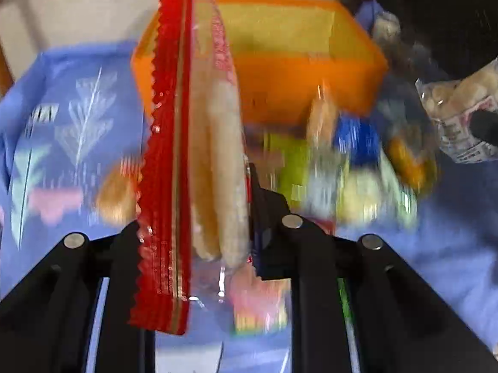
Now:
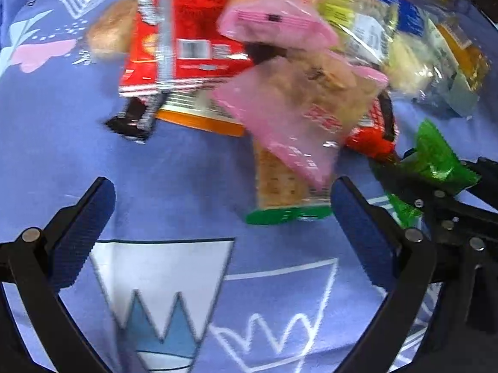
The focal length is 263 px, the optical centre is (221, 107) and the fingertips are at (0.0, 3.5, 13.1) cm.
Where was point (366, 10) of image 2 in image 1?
[320, 166]
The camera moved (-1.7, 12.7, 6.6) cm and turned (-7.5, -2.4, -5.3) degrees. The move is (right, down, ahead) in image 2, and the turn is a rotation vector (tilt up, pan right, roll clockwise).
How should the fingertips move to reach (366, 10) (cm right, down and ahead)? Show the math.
Match in image 1: (320, 166)
Lens distortion: too large to triangulate
Depth ≈ 19.5 cm
Right of the camera ≈ 12.8 cm
Down from the camera ≈ -8.6 cm
From the fingertips = (right, down, depth) - fingertips = (12.8, -8.6, 19.5) - (0.0, 3.5, 13.1) = (12.8, -12.1, 6.4) cm
If I closed now, would that point be between the fingertips? no
